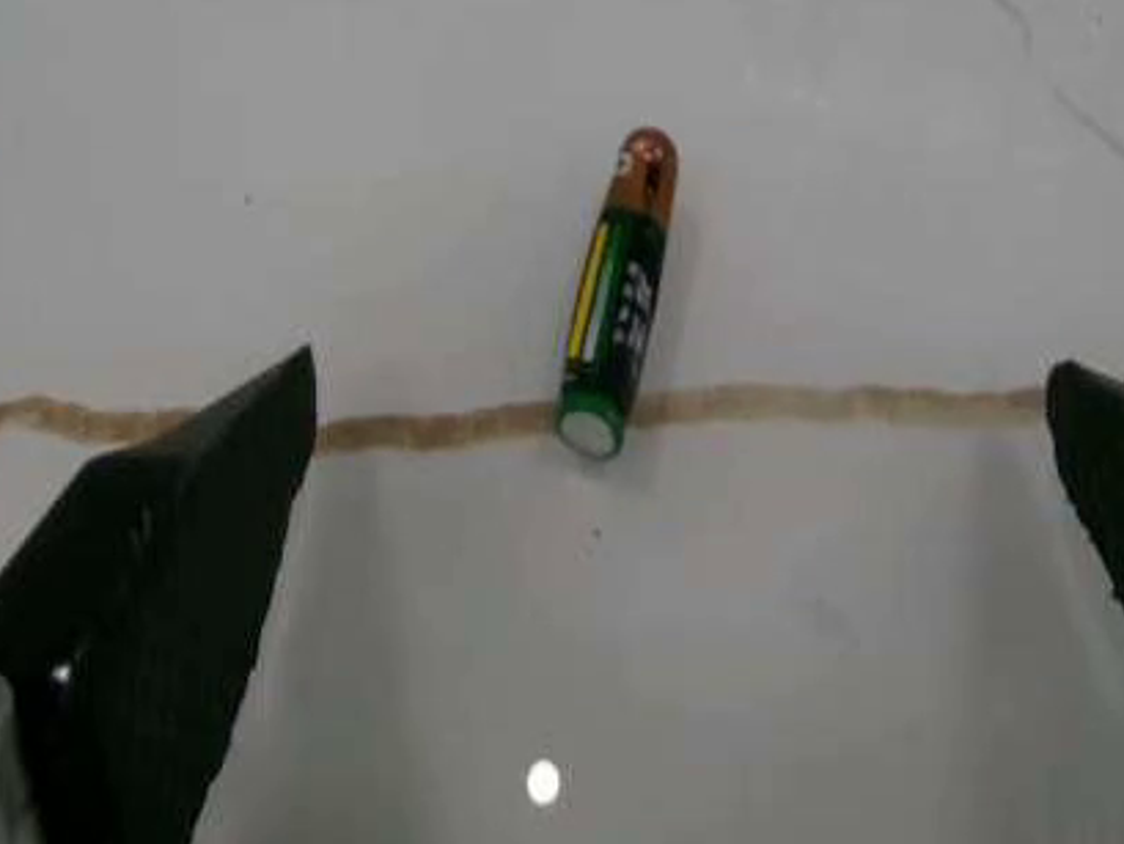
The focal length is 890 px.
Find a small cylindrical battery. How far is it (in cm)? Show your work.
Location: (619, 295)
Edge pixels: (579, 283), (657, 300)
Apparent size = √((657 - 579)² + (300 - 283)²) = 80 px
Physical size ≈ 1.2 cm
Distance = focal length × physical size / apparent size = 890 × 1.2 / 80 = 13.3 cm
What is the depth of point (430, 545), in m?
0.120
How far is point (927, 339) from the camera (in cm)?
13.5
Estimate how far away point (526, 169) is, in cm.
15.3
